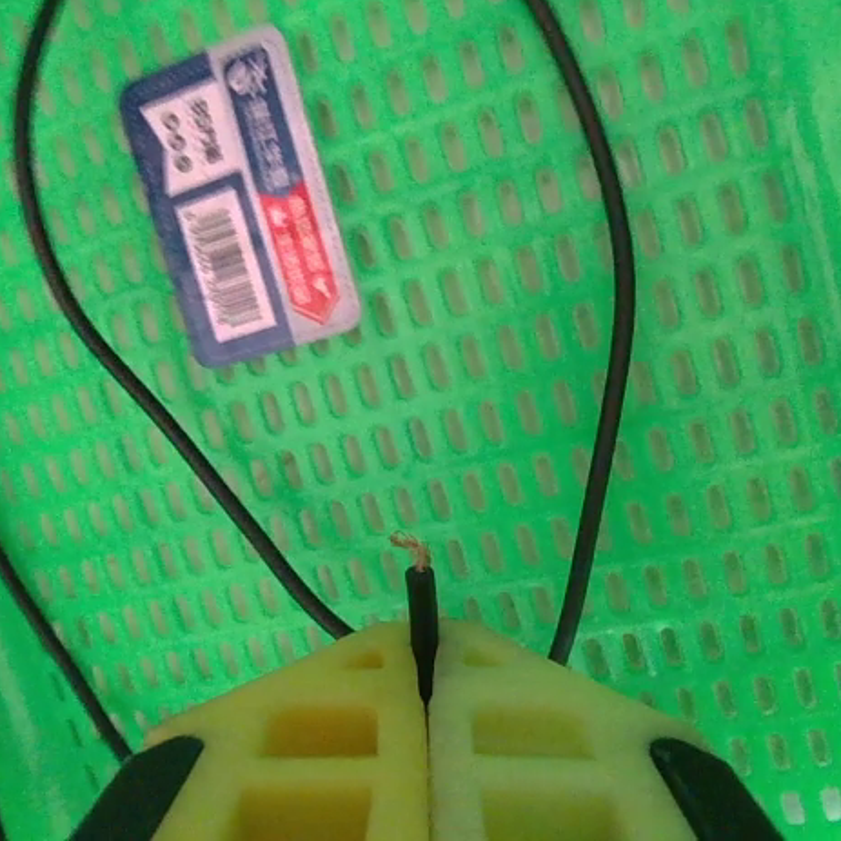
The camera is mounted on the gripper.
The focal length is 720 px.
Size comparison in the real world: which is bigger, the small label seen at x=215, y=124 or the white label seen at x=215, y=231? The small label.
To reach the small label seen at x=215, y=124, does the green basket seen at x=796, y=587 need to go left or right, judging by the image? Left.
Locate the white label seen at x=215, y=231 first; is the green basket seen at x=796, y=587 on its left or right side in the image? Right.
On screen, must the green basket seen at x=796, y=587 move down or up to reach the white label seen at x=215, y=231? Up.
